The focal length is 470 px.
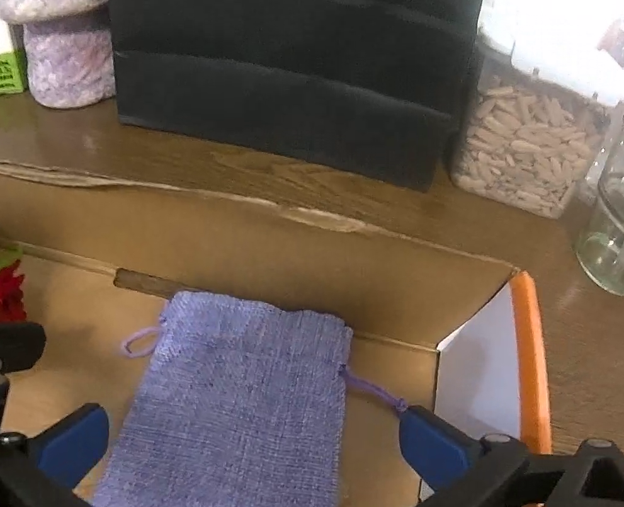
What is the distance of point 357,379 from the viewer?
8.30 inches

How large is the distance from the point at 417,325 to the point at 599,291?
169 millimetres

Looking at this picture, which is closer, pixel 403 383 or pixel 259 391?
pixel 259 391

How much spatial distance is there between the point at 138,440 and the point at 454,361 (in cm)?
14.7

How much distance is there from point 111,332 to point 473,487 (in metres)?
0.197

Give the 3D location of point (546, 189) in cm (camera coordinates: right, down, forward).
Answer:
(17.5, -5.0, 31.6)

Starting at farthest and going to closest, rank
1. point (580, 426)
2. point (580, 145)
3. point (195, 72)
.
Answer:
point (195, 72), point (580, 145), point (580, 426)

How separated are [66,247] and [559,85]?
0.312 m

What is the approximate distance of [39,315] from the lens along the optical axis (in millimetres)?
218

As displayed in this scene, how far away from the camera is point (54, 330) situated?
0.214 m

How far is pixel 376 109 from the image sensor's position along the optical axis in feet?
0.998

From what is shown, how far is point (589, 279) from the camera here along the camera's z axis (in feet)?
0.972

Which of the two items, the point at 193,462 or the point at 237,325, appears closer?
the point at 193,462

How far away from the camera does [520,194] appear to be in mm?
326

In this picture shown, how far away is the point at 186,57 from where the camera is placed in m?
0.313

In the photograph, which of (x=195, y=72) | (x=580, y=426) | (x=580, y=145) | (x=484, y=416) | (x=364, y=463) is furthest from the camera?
(x=195, y=72)

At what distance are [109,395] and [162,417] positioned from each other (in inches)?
1.24

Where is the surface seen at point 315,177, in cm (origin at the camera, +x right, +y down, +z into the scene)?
(0.3, -5.4, 33.1)

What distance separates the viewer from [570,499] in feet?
0.209

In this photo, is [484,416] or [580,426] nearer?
[484,416]

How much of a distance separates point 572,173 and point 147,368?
0.304 metres

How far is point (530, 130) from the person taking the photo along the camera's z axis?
287 mm

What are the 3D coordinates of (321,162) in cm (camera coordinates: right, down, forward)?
(0.8, -6.7, 34.2)
